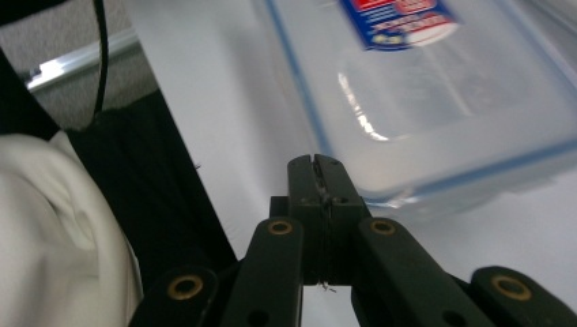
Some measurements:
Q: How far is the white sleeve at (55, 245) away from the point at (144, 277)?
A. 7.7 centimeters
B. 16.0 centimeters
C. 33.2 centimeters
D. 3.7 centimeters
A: A.
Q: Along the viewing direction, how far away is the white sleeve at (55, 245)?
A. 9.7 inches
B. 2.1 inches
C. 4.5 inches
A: A.
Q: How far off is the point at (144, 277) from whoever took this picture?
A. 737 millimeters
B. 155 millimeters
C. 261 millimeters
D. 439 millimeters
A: C.
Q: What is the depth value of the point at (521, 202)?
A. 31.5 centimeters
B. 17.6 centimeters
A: B.
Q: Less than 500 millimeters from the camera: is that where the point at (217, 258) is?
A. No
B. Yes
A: B.
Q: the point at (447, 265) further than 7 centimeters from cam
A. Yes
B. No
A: A.
